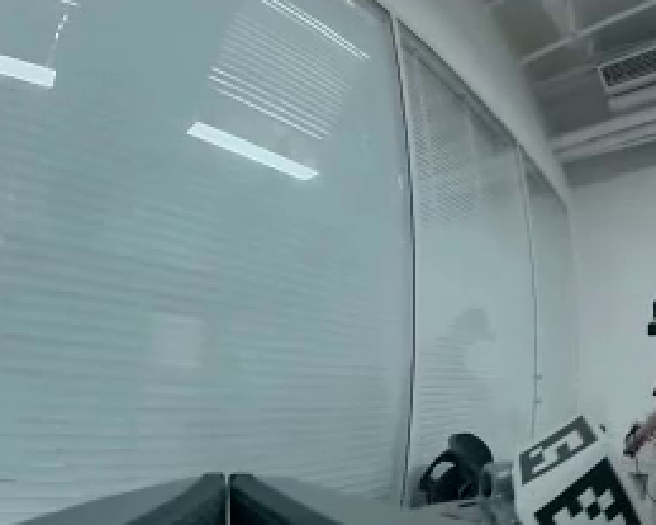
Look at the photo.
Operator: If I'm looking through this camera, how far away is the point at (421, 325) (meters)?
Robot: 1.001 meters
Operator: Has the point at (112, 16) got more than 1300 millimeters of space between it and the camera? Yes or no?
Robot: no
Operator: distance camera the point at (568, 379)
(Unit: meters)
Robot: 2.160 meters
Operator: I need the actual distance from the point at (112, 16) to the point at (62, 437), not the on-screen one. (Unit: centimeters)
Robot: 70.4 centimeters
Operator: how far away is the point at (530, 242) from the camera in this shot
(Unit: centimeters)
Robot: 182.6 centimeters
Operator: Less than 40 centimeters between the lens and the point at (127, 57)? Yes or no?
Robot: no
